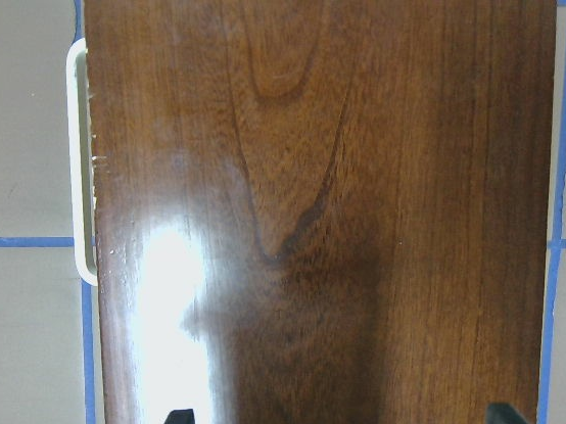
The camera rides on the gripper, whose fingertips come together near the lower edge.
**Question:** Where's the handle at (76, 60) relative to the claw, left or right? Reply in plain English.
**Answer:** The handle at (76, 60)? left.

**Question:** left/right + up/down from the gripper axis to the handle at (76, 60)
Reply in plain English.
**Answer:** Go 6.3 in to the left and 6.4 in up.

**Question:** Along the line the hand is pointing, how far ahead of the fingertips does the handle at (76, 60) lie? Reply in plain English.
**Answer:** Close to 6.6 in.

